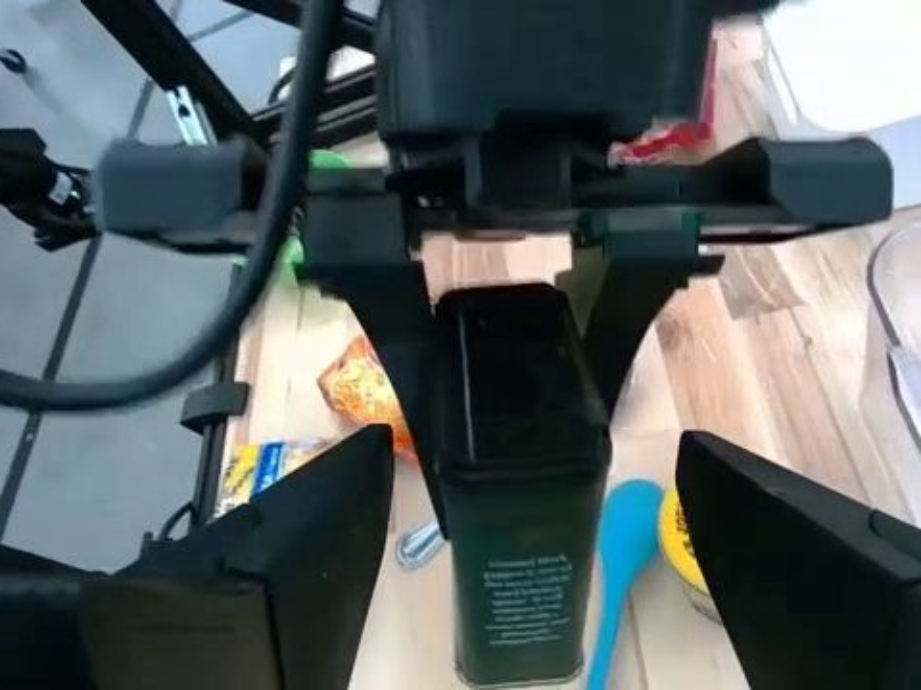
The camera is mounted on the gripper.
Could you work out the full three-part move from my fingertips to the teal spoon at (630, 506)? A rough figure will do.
Move 3 inches to the right, 5 inches down and 7 inches forward.
